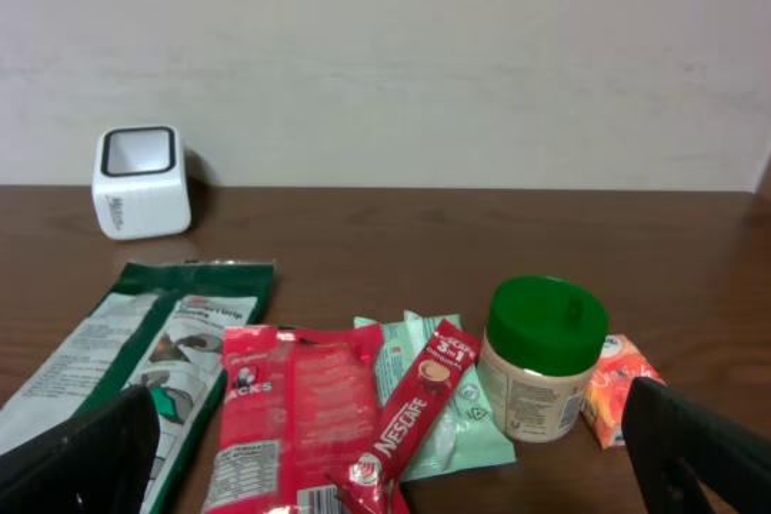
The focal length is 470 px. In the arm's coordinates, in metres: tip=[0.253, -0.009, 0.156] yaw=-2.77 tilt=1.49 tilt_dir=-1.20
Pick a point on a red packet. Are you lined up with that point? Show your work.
Red packet: at (366, 480)
Where the gripper would land if it went straight down: below the picture
Gap right in the picture ~ -0.008 m
Gap up in the picture ~ 0.076 m
Picture right, in the arm's axes = (cos(yaw), sin(yaw)) = (cos(-2.77), sin(-2.77)) = (-0.932, -0.363)
Picture up, in the arm's axes = (-sin(yaw), cos(yaw)) = (0.363, -0.932)
Move = gap right * picture right + gap up * picture up = -0.008 * (-0.932, -0.363) + 0.076 * (0.363, -0.932) = (0.035, -0.068) m
New position = tip + move = (0.253, -0.009) + (0.035, -0.068) = (0.288, -0.077) m
Distance to move = sqrt(0.035**2 + (-0.068)**2) = 0.076 m
Lined up (within 0.02 m)? 0.076 >= 0.02, so no
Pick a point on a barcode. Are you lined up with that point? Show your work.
Barcode: at (573, 406)
Where the gripper would land if it went straight down: below the picture
Gap right in the picture ~ 0.110 m
Gap up in the picture ~ 0.127 m
Picture right, in the arm's axes = (cos(yaw), sin(yaw)) = (cos(-2.77), sin(-2.77)) = (-0.932, -0.363)
Picture up, in the arm's axes = (-sin(yaw), cos(yaw)) = (0.363, -0.932)
Move = gap right * picture right + gap up * picture up = 0.110 * (-0.932, -0.363) + 0.127 * (0.363, -0.932) = (-0.056, -0.158) m
New position = tip + move = (0.253, -0.009) + (-0.056, -0.158) = (0.197, -0.167) m
Distance to move = sqrt((-0.056)**2 + (-0.158)**2) = 0.168 m
Lined up (within 0.02 m)? 0.168 >= 0.02, so no
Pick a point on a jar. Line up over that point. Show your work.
Jar: at (547, 327)
Where the gripper would land if it went straight down: below the picture
Gap right in the picture ~ 0.088 m
Gap up in the picture ~ 0.133 m
Picture right, in the arm's axes = (cos(yaw), sin(yaw)) = (cos(-2.77), sin(-2.77)) = (-0.932, -0.363)
Picture up, in the arm's axes = (-sin(yaw), cos(yaw)) = (0.363, -0.932)
Move = gap right * picture right + gap up * picture up = 0.088 * (-0.932, -0.363) + 0.133 * (0.363, -0.932) = (-0.034, -0.156) m
New position = tip + move = (0.253, -0.009) + (-0.034, -0.156) = (0.219, -0.165) m
Distance to move = sqrt((-0.034)**2 + (-0.156)**2) = 0.160 m
Lined up already (within 0.02 m)? 0.160 >= 0.02, so no
